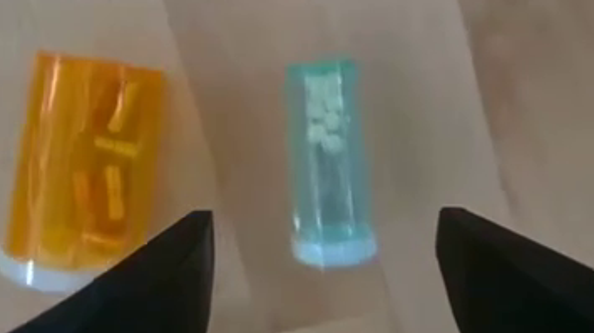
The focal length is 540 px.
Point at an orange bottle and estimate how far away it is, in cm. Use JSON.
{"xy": [89, 169], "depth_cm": 16.3}
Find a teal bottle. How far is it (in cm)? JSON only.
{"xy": [330, 161], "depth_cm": 18.7}
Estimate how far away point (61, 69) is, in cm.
16.0
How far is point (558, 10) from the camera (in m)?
0.179
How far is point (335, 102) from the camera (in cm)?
18.5
